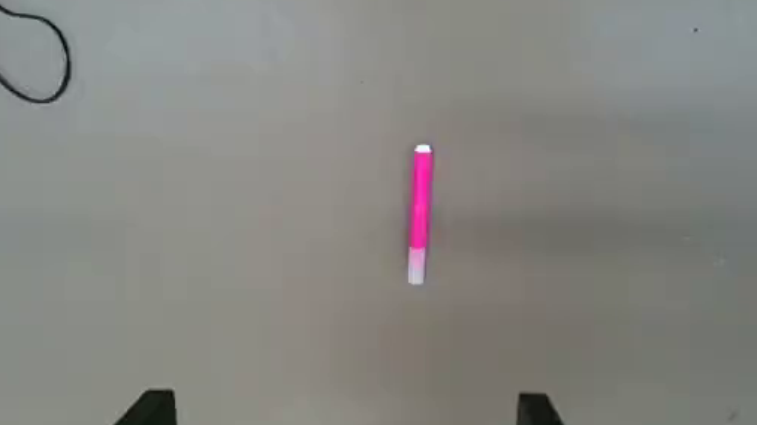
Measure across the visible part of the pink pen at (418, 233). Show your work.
True span ≈ 13.5 cm
Endpoints: (416, 285), (424, 144)
Span in the image = √((424 − 416)² + (285 − 144)²) = 141 px
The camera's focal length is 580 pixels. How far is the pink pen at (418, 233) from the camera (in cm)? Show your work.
Distance from the camera = focal length × true span ÷ span in the image = 580 × 13.5 ÷ 141 = 55.5 cm
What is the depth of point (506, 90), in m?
0.524
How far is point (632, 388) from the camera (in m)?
0.595
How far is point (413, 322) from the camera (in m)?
0.577
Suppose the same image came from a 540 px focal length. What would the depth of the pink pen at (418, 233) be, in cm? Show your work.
Distance from the camera = focal length × true span ÷ span in the image = 540 × 13.5 ÷ 141 = 51.7 cm
